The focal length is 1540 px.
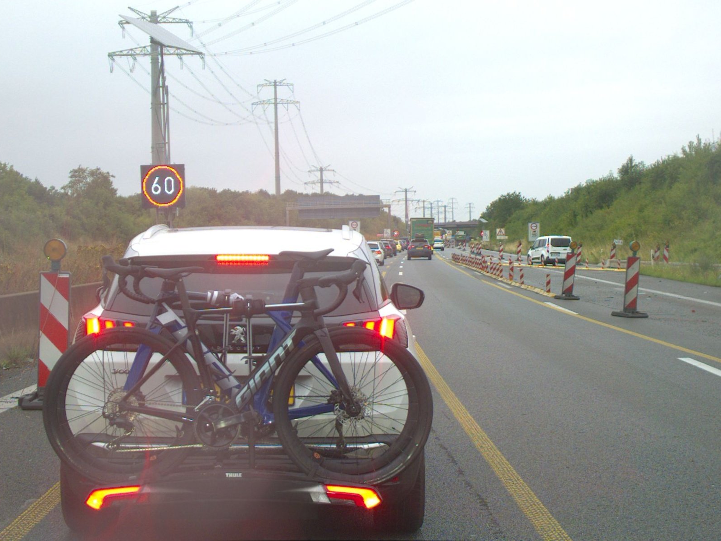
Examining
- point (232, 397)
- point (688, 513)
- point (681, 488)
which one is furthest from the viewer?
point (681, 488)

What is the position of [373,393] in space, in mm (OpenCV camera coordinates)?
(61, 563, 7094)

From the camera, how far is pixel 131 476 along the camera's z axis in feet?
22.2

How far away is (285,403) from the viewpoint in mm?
6933

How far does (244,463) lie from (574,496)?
3100mm

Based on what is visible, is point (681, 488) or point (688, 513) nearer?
point (688, 513)

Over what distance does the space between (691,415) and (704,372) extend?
470 centimetres

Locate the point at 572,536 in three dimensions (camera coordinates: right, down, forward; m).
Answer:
(1.09, 1.36, 7.97)

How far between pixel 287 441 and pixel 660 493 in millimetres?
3632

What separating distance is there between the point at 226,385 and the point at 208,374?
348 mm

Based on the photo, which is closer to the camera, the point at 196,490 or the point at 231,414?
the point at 196,490

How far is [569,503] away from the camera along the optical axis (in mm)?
8953

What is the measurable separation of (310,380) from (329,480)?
0.52 m

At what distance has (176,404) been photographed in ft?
23.4

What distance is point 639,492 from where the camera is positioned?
9.30m

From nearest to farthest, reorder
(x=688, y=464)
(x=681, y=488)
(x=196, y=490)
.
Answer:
(x=196, y=490)
(x=681, y=488)
(x=688, y=464)

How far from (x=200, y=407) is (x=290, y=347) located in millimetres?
495

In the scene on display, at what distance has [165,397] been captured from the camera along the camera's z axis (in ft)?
23.1

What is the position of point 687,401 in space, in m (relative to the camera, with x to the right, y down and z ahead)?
(3.10, 1.23, 14.70)

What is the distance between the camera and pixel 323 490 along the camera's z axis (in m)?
6.46

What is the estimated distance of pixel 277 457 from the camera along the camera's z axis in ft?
21.7

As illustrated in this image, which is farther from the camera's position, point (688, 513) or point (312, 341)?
point (688, 513)

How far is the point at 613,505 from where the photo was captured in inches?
348
